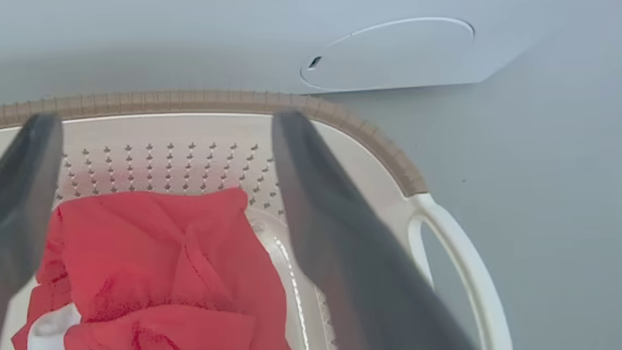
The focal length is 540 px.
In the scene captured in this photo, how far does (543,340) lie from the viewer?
447mm

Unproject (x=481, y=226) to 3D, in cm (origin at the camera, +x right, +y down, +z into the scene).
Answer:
(12.6, 3.7, 46.4)

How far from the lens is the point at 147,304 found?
29.0cm

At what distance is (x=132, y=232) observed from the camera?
30.6 cm

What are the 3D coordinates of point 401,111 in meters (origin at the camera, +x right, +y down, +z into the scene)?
(0.073, -0.055, 0.477)

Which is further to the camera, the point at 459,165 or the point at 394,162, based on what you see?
the point at 459,165

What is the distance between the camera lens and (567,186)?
49.6 cm

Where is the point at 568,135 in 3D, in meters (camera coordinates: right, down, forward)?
(0.212, -0.037, 0.513)

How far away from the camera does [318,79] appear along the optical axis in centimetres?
38.2

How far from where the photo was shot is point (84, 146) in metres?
0.287

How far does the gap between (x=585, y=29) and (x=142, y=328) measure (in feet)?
1.611

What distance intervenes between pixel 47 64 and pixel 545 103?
16.57 inches

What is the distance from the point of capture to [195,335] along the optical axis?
0.932 ft

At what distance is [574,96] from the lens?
1.735 ft

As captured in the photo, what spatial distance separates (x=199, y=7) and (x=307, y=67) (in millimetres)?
109

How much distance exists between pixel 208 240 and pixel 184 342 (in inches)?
2.34

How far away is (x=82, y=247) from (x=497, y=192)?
330 millimetres

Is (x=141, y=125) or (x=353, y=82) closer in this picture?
(x=141, y=125)

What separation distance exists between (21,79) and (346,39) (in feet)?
0.672

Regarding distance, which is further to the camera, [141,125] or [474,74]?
[474,74]

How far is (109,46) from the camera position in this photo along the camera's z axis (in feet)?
0.943
